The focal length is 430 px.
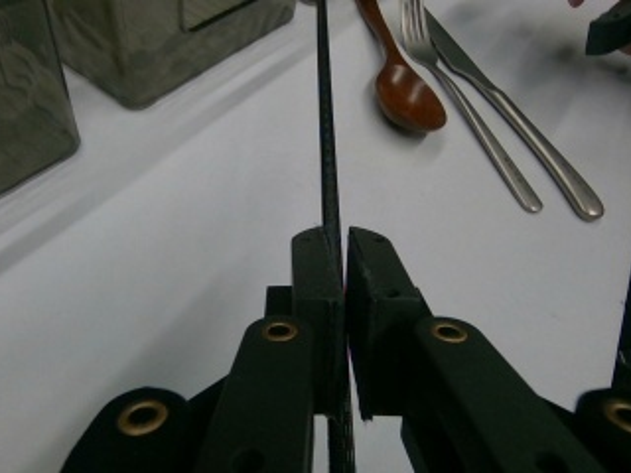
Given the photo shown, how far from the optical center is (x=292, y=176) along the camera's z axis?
0.223 metres

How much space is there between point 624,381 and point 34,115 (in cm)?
35.2

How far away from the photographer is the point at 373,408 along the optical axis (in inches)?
3.14

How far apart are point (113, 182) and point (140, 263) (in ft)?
0.150

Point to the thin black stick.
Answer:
[326,148]

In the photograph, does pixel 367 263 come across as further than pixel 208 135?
No

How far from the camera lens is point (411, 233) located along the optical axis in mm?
220

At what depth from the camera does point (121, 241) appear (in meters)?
0.180

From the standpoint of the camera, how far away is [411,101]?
25.3 cm

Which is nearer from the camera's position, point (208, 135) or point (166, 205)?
point (166, 205)

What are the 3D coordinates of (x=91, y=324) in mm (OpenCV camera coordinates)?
(-85, 33, 159)

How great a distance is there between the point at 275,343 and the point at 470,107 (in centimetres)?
26.2

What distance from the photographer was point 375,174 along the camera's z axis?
0.237m

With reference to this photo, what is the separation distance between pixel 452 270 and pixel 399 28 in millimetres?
210

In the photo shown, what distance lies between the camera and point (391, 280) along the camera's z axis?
0.274 feet

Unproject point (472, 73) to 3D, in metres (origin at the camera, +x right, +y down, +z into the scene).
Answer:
(0.112, -0.116, 0.309)

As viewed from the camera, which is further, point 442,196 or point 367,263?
point 442,196

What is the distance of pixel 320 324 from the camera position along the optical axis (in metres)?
0.080
